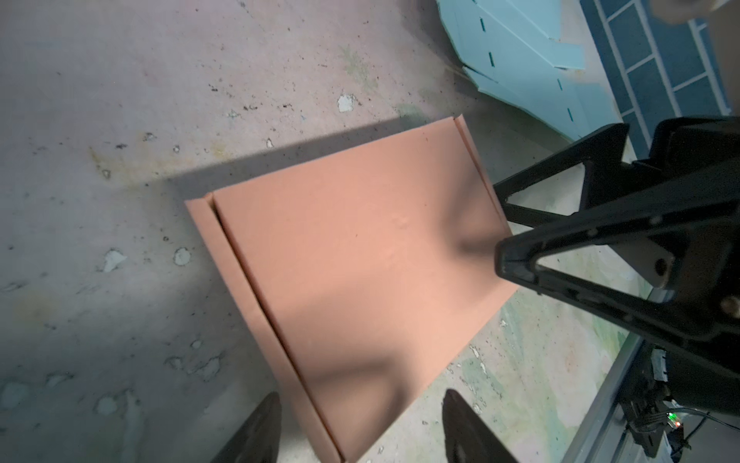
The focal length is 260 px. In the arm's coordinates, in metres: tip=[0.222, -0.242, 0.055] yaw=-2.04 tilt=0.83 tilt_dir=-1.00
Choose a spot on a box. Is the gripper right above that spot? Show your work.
Box: at (350, 243)
Where the gripper would land: (353, 400)
Offset right in the picture ≈ -0.001 m
Offset up in the picture ≈ 0.057 m
Picture right, in the arm's axes = (cos(yaw), sin(yaw)) = (cos(-2.04), sin(-2.04)) = (-0.452, -0.892)
Picture up, in the arm's axes = (-sin(yaw), cos(yaw)) = (0.892, -0.452)
Move = offset right * picture right + offset up * picture up = -0.001 * (-0.452, -0.892) + 0.057 * (0.892, -0.452) = (0.051, -0.025) m
New position = tip + move = (0.222, -0.242) + (0.051, -0.025) = (0.273, -0.267) m
Distance to move = sqrt(0.051^2 + (-0.025)^2) = 0.057 m
Lined up (within 0.02 m)? 0.057 >= 0.02, so no
